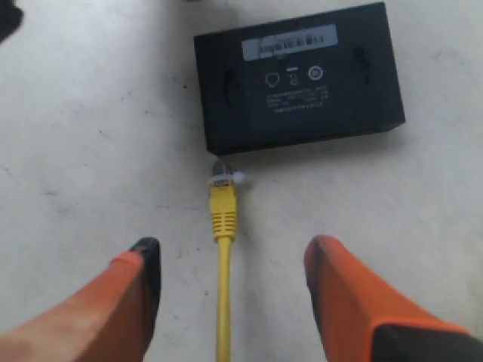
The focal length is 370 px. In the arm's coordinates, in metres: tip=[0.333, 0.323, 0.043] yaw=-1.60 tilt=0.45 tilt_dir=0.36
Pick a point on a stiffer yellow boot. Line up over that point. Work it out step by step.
Stiffer yellow boot: pixel (223, 215)
Going straight down, the gripper lands at: (257, 240)
Offset right in the picture ≈ -0.012 m
Offset up in the picture ≈ 0.013 m
Picture right, in the arm's axes = (cos(yaw), sin(yaw)) = (cos(-1.60), sin(-1.60)) = (-0.029, -1.000)
Picture up, in the arm's axes = (-sin(yaw), cos(yaw)) = (1.000, -0.029)
Move = offset right × picture right + offset up × picture up = -0.012 × (-0.029, -1.000) + 0.013 × (1.000, -0.029) = (0.013, 0.012) m
New position = tip + move = (0.333, 0.323) + (0.013, 0.012) = (0.346, 0.335) m
Distance to move = √(0.013² + 0.012²) = 0.018 m
Lined up to begin with (within 0.02 m)? 0.018 < 0.02, so yes
